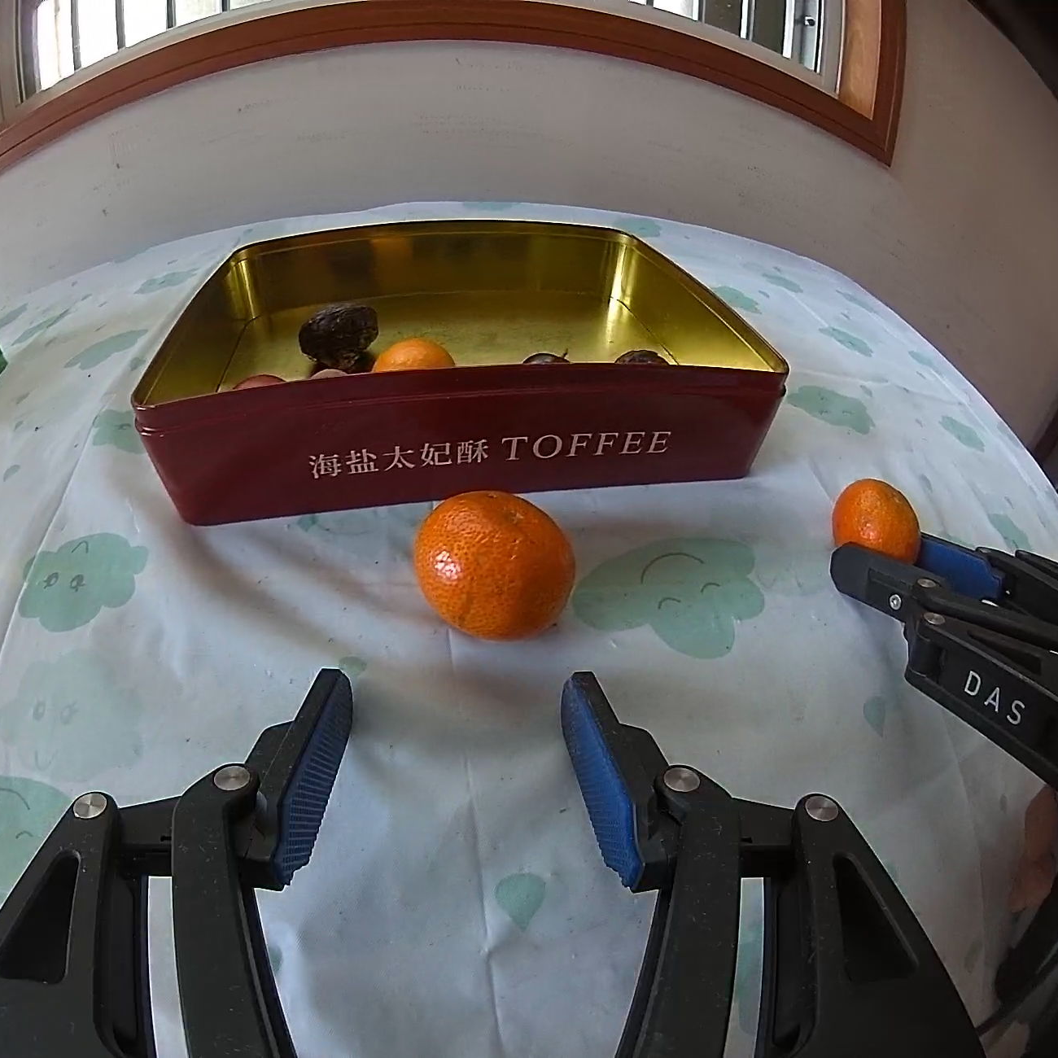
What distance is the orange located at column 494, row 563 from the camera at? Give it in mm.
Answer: 117
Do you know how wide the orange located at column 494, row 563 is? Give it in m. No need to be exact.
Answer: 0.04
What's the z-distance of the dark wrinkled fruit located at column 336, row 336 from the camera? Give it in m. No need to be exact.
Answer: 0.21
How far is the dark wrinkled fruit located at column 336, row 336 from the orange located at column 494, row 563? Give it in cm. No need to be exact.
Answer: 15
